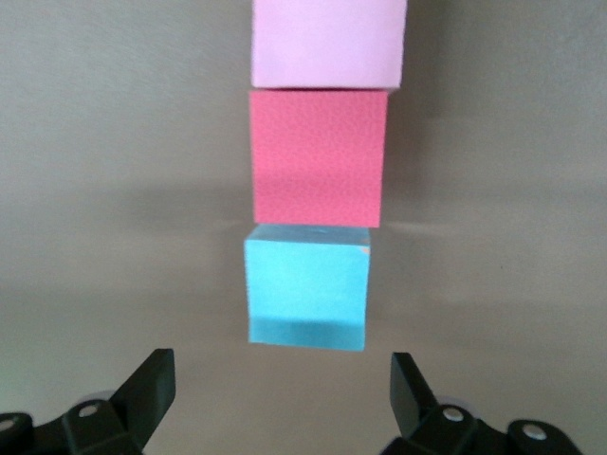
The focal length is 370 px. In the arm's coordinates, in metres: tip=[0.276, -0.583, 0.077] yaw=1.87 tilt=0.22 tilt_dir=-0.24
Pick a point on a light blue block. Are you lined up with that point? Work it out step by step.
Light blue block: pixel (306, 270)
Spot straight below the gripper: (291, 340)
Gap right in the image ≈ 0.009 m
Gap up in the image ≈ 0.039 m
Image right, in the arm's axes = (cos(yaw), sin(yaw)) = (cos(1.87), sin(1.87)) = (-0.295, 0.956)
Image up, in the arm's axes = (-sin(yaw), cos(yaw)) = (-0.956, -0.295)
Move = gap right × image right + gap up × image up = 0.009 × (-0.295, 0.956) + 0.039 × (-0.956, -0.295) = (-0.040, -0.003) m
Target = tip + move = (0.276, -0.583) + (-0.040, -0.003) = (0.236, -0.586) m
Distance to move = √((-0.040)² + (-0.003)²) = 0.040 m
Lined up (within 0.02 m)? 0.040 ≥ 0.02, so no
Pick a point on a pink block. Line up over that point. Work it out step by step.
Pink block: pixel (317, 141)
Spot straight below the gripper: (291, 340)
Gap right in the image ≈ 0.015 m
Gap up in the image ≈ 0.098 m
Image right, in the arm's axes = (cos(yaw), sin(yaw)) = (cos(1.87), sin(1.87)) = (-0.295, 0.956)
Image up, in the arm's axes = (-sin(yaw), cos(yaw)) = (-0.956, -0.295)
Move = gap right × image right + gap up × image up = 0.015 × (-0.295, 0.956) + 0.098 × (-0.956, -0.295) = (-0.098, -0.015) m
Target = tip + move = (0.276, -0.583) + (-0.098, -0.015) = (0.178, -0.598) m
Distance to move = √((-0.098)² + (-0.015)²) = 0.099 m
Lined up to begin with (within 0.02 m)? 0.099 ≥ 0.02, so no
